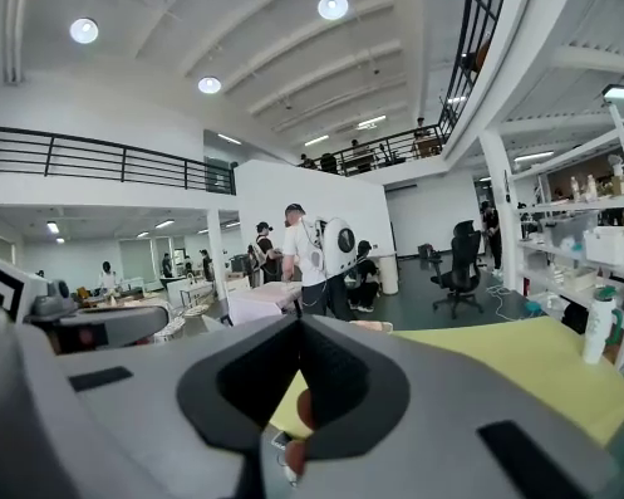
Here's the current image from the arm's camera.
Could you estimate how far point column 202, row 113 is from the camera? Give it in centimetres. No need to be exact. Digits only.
421

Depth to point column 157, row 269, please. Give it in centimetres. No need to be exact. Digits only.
742

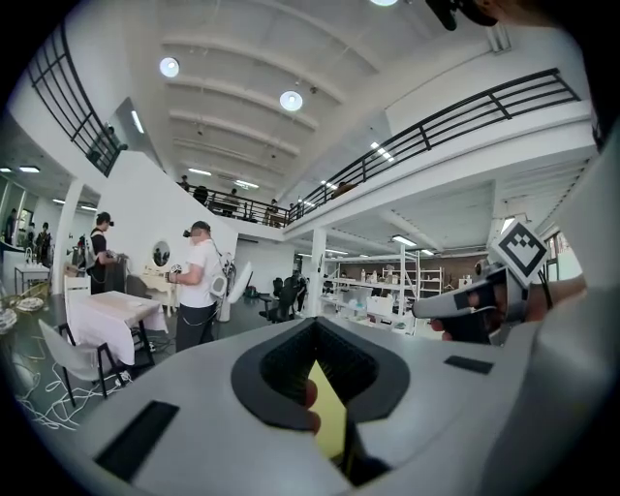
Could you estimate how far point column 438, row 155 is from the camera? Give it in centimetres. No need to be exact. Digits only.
129

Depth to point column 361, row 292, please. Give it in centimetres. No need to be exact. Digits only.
248

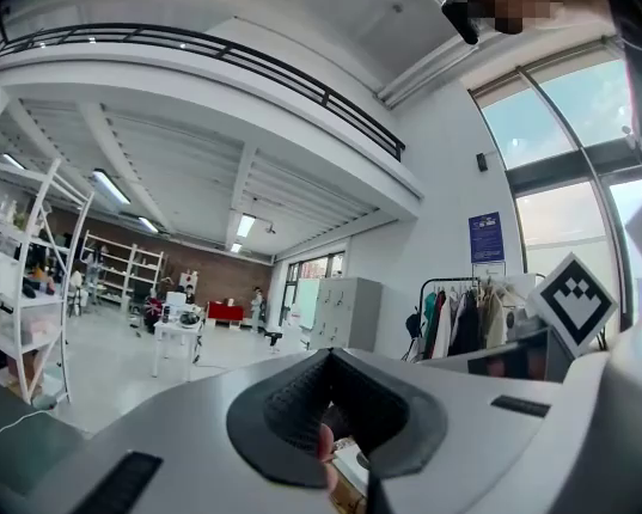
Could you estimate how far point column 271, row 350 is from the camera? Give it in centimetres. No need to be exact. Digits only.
391

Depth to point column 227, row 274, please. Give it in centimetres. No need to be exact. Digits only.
549

